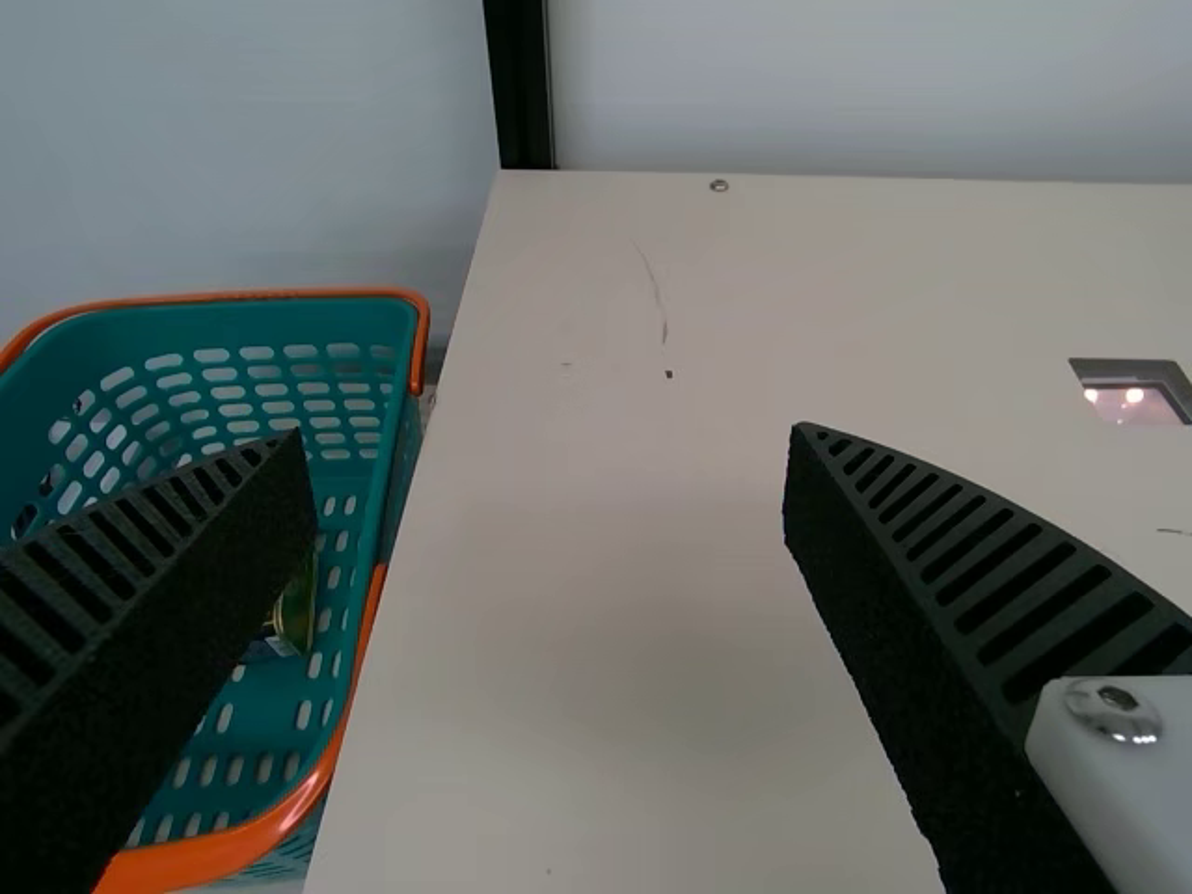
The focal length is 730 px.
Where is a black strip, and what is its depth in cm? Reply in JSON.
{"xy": [511, 82], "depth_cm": 52.0}
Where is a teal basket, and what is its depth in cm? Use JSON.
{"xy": [125, 392], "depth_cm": 54.6}
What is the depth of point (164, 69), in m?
0.56
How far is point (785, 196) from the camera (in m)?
0.54
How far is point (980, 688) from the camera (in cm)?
7.2
